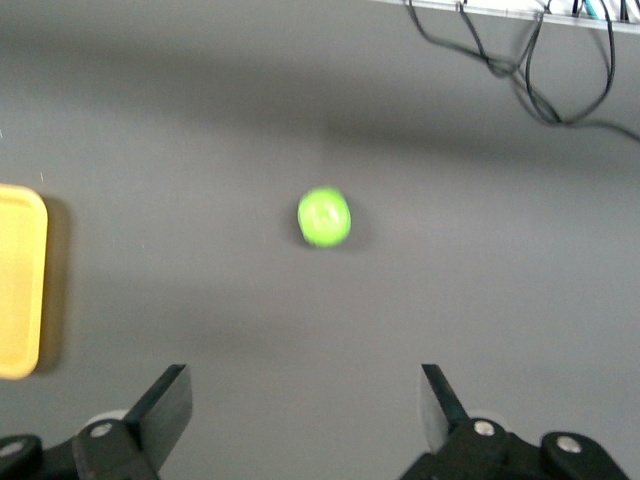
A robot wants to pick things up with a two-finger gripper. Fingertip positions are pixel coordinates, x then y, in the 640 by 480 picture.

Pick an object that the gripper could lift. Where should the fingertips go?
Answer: [[292, 202], [354, 233]]

